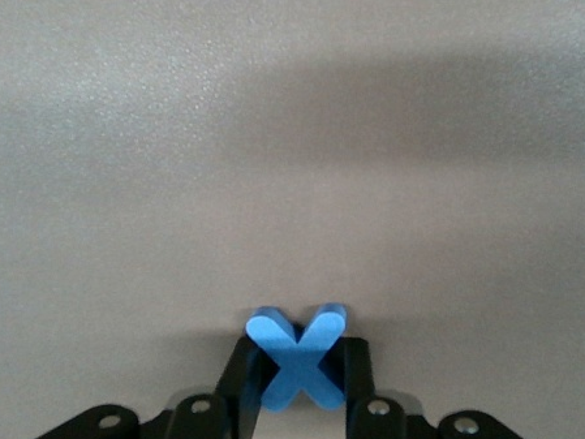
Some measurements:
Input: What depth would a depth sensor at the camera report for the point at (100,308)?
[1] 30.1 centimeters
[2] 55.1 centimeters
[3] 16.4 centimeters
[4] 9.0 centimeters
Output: 3
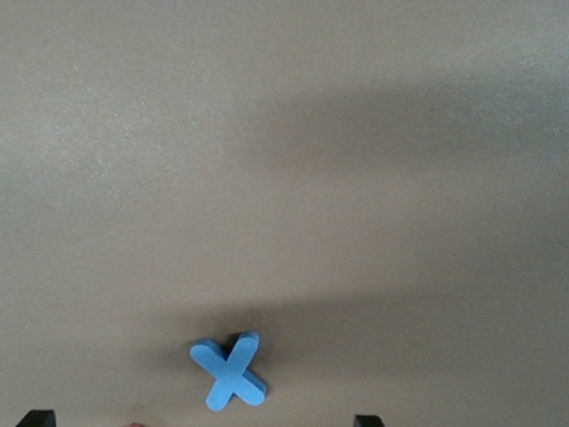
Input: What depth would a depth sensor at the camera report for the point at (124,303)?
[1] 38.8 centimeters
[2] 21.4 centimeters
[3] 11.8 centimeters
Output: 2
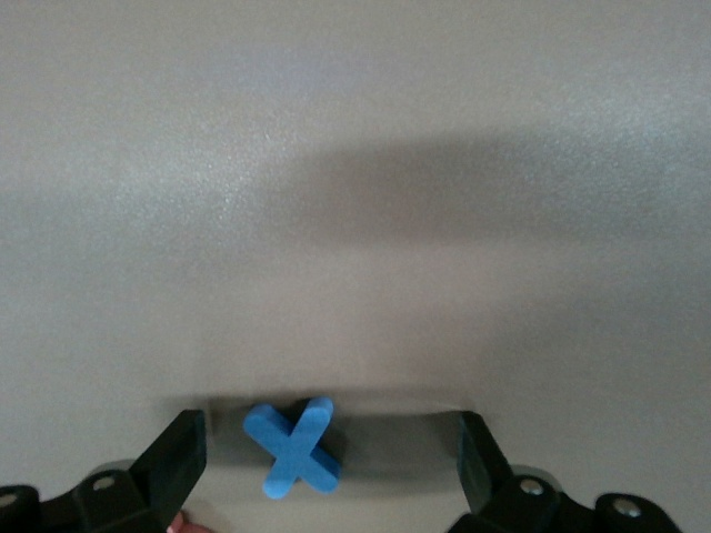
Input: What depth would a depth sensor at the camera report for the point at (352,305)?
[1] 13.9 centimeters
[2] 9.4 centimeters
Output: 1
